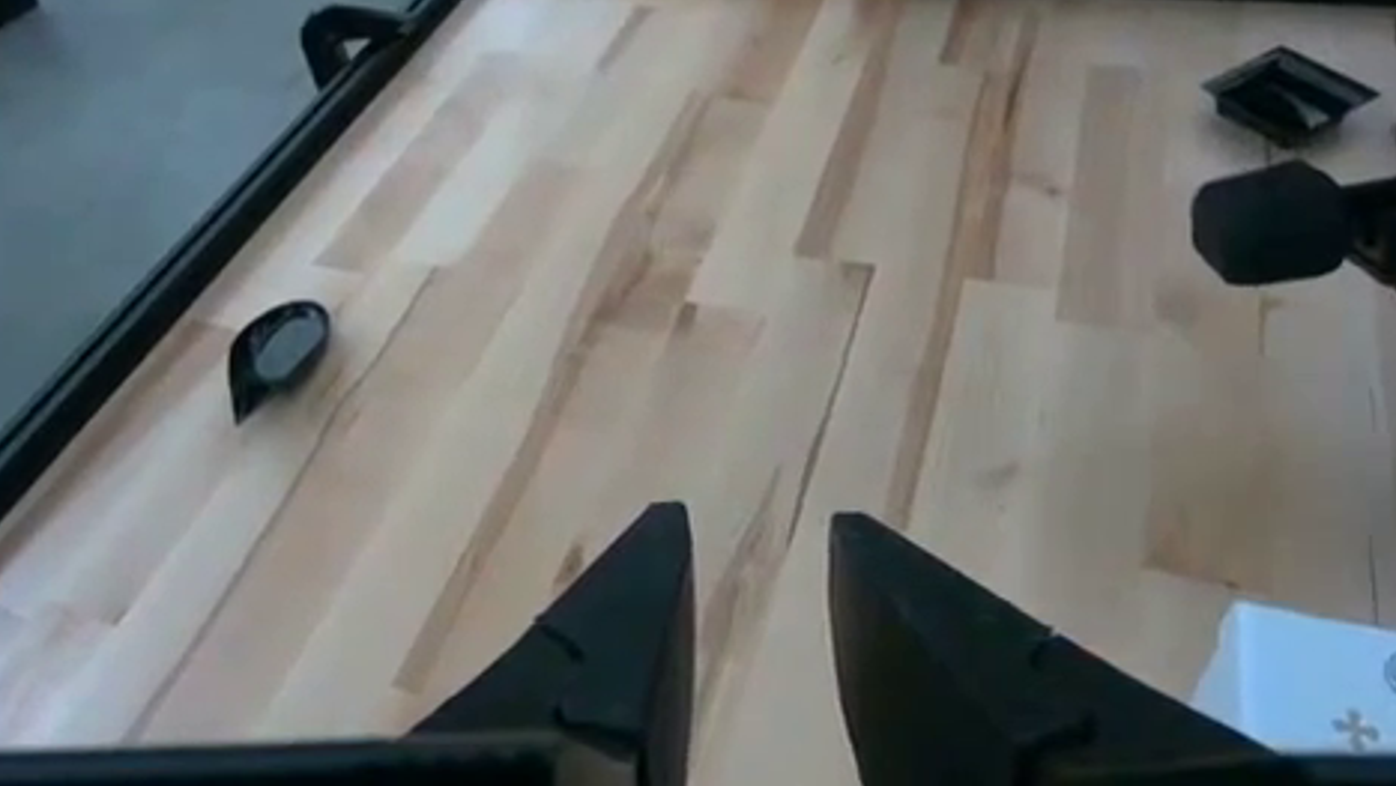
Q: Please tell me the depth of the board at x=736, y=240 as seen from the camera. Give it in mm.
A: Estimated at 512 millimetres.
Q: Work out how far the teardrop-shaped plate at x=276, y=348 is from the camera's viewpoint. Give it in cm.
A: The camera is 48.9 centimetres from the teardrop-shaped plate at x=276, y=348.
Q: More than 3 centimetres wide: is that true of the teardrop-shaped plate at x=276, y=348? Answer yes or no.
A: yes
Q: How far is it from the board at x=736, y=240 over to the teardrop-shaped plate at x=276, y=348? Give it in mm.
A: Close to 242 millimetres.
